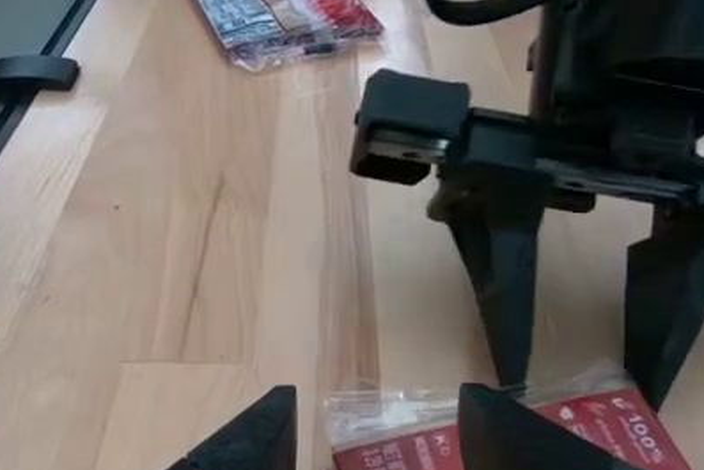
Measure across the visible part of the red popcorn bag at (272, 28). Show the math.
Actual size ~ 10.7 cm
Opposite edges: (213, 28), (382, 28)
Size in pixels = 382 - 213 = 169 px
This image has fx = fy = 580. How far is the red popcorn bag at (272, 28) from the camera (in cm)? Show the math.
Distance = focal length * actual size / size in pixels = 580 * 10.7 / 169 = 36.7 cm
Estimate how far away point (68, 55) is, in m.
0.348
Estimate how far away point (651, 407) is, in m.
0.196
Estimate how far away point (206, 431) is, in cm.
18.9
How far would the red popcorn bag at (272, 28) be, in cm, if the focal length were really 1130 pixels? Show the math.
Distance = focal length * actual size / size in pixels = 1130 * 10.7 / 169 = 71.5 cm
